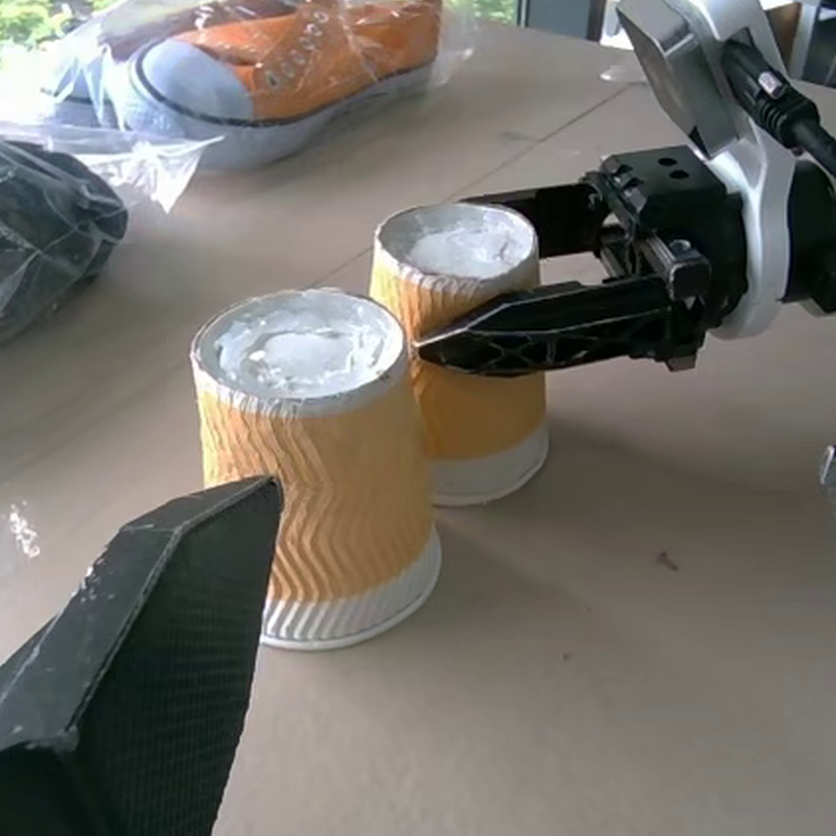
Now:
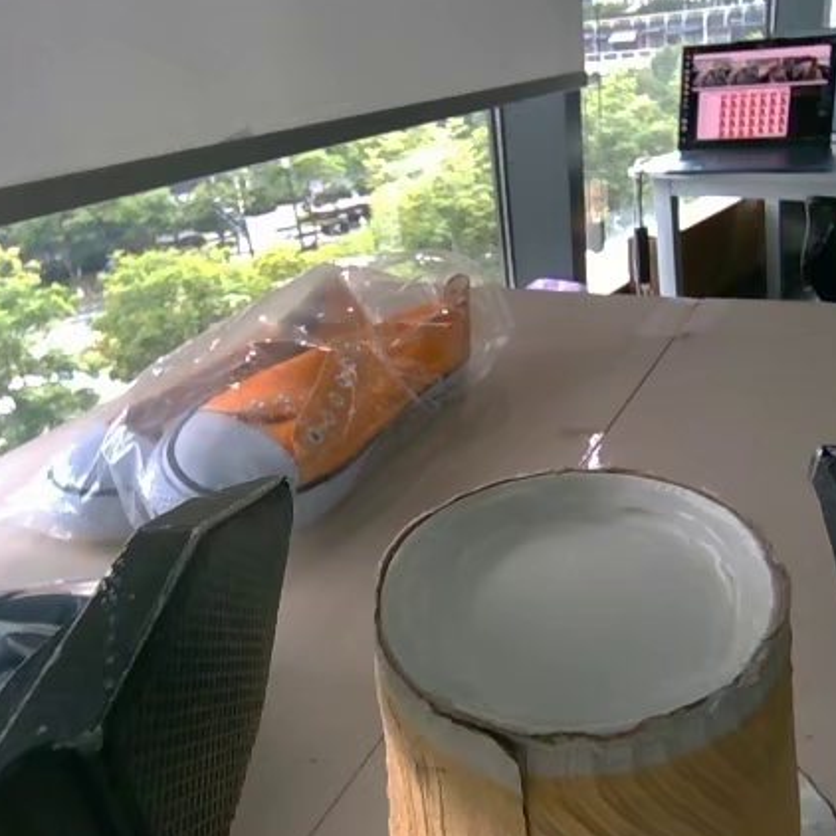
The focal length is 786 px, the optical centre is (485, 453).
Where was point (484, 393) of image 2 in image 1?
[442, 97]
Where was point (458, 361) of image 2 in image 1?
[422, 58]
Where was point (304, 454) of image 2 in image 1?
[259, 93]
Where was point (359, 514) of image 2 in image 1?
[305, 166]
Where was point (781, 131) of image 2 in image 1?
out of view
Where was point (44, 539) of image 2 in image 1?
[23, 143]
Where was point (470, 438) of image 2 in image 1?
[418, 128]
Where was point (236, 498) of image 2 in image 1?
on the gripper
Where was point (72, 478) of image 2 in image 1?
[50, 85]
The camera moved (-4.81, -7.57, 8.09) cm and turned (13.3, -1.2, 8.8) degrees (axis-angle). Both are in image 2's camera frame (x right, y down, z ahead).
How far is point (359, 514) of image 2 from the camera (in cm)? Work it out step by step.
Same point in image 1: (305, 166)
Lens distortion: small
With the camera's turn undone = (305, 166) rotated by (-13.3, 1.2, -8.8) degrees = (305, 387)
Disparity in y = 387 − 514 = -127 px
Pixels from centre = 387 − 453 = -66 px
Depth = (focal length × move down − pixels from centre × move ahead) / disparity = (786 × (-7.57) − (-66) × 8.09) / (-127) = (-5950.02 − (-533.94)) / (-127) = -5416.08 / (-127) = 42.6 cm
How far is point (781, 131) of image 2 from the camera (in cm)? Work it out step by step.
Same point in image 1: out of view, so can't triangulate
Estimated depth ≈ 149.8 cm
